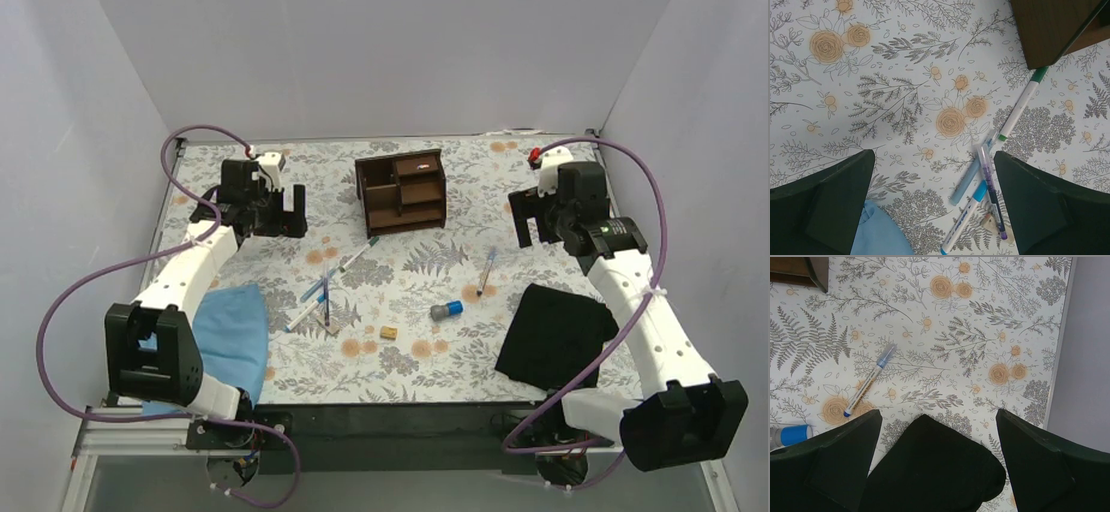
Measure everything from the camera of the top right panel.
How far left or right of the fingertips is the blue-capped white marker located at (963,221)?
right by 4.0 centimetres
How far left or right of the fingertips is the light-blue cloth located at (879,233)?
left by 6.9 centimetres
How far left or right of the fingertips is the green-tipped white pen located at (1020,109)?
right by 11.6 centimetres
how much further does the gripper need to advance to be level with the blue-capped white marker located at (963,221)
0.7 centimetres
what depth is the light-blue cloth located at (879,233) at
26.0 centimetres
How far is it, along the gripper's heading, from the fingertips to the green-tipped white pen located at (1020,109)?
12.2 centimetres
